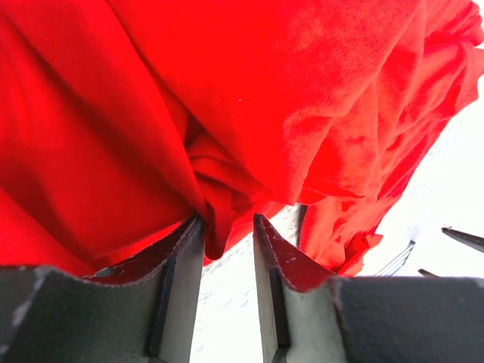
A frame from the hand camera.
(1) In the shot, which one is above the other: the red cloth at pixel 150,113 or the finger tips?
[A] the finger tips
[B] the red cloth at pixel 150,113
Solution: [B]
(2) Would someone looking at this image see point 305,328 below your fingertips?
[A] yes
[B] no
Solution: [A]
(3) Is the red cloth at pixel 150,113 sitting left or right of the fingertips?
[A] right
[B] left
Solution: [B]
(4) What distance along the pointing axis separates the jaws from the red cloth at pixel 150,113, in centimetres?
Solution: 1.6 centimetres
